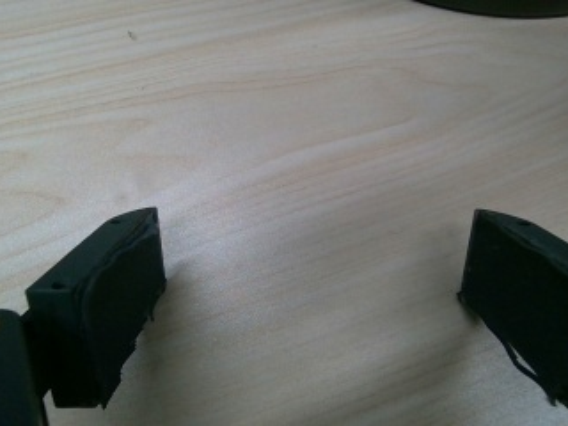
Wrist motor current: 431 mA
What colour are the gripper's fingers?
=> The gripper's fingers are black.
depth of the surface at (334, 23)
Measure in metres. A rough figure will do. Digits only.
=> 0.16
How much distance separates the camera from the surface at (508, 80)? Measure in metres. A rough figure will do. Digits only.
=> 0.15
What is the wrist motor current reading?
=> 431 mA
The surface at (102, 325) or the table at pixel (261, 134): which one is farther away from the camera?
=> table at pixel (261, 134)
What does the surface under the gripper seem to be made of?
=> It seems to be made of wood or a wood-look laminate.
Next, the distance between the table at pixel (261, 134) and the surface at (334, 23). Measure in metres. A rough figure will do. Digits only.
=> 0.07
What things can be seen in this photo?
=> Two gripper fingers, a tabletop, part of a dark object
